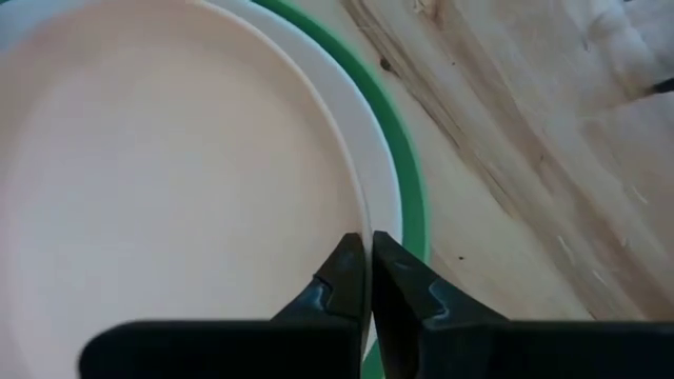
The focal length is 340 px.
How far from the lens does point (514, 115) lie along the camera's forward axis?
22.5 cm

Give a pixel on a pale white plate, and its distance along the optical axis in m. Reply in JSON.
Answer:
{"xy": [158, 158], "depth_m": 0.137}

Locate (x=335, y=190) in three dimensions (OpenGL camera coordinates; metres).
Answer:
(0.000, -0.001, -0.122)

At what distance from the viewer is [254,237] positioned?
5.15 inches

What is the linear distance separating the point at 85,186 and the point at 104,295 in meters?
0.046

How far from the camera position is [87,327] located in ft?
0.458

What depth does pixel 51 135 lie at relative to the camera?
139mm

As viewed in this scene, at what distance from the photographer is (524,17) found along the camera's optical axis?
227 mm

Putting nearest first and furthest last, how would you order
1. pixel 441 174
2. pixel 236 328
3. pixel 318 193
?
pixel 236 328
pixel 318 193
pixel 441 174

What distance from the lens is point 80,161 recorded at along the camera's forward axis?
140mm

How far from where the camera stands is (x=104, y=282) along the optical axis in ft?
0.458

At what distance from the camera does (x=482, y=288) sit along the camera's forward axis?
220mm

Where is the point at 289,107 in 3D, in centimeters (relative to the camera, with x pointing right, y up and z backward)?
(-1.7, 2.9, -12.4)

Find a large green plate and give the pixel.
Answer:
(409, 167)

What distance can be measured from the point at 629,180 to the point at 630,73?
0.076 meters

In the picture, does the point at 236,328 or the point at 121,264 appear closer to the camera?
the point at 236,328

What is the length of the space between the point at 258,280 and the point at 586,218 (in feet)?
0.744

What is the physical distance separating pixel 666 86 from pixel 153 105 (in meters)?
0.331

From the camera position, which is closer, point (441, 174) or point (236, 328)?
point (236, 328)
